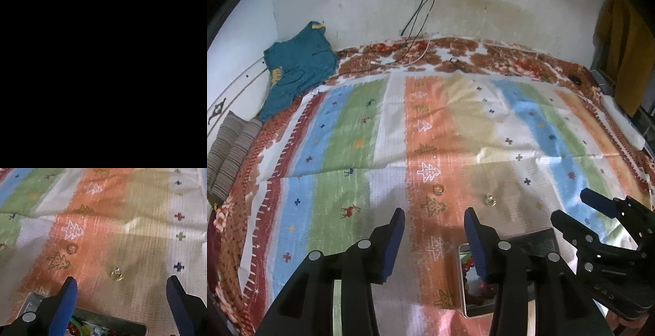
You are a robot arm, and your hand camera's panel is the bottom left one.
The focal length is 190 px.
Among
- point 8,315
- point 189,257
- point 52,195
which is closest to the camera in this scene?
point 8,315

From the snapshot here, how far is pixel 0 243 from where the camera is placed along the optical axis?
0.338 metres

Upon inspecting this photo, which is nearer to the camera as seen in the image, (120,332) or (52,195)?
(120,332)

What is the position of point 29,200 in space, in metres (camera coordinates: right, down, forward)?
(-0.177, -0.118, 0.406)

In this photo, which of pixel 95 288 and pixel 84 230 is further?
pixel 84 230

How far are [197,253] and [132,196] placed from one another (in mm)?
180

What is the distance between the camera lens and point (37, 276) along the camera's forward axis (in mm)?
285

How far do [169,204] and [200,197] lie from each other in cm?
8.0

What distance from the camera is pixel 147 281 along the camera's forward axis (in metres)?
0.264

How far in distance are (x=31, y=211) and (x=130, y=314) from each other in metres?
0.294

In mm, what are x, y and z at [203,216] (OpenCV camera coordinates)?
(189, -66, 313)

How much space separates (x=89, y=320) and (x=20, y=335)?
0.534 ft

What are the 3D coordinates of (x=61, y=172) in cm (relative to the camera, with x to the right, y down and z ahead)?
(-11.8, -20.9, 46.1)

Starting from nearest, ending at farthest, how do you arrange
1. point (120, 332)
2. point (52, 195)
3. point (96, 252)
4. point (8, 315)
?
point (120, 332), point (8, 315), point (96, 252), point (52, 195)

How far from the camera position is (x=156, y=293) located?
0.822 ft

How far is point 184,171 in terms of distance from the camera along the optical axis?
40.4 centimetres

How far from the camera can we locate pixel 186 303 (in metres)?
0.087

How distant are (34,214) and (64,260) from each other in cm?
14.1

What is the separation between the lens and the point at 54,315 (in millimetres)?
83

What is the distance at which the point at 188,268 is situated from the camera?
0.853 ft

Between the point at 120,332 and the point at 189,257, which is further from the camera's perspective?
the point at 189,257

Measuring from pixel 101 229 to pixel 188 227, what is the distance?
6.15 inches

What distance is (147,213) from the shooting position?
13.20 inches
